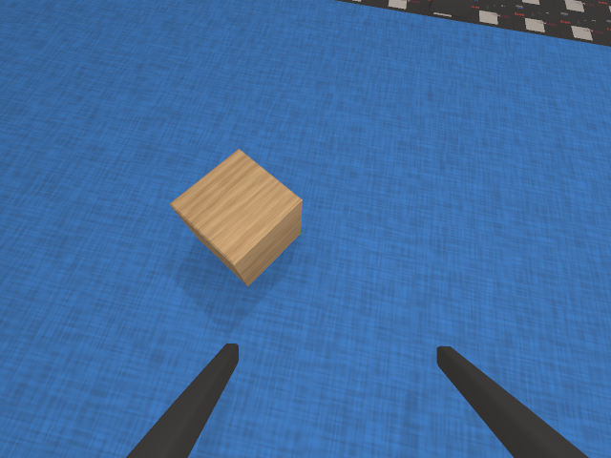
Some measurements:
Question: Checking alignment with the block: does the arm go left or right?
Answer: left

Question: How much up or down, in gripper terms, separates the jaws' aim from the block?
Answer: up 65 mm

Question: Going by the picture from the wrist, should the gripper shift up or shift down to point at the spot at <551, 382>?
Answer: down

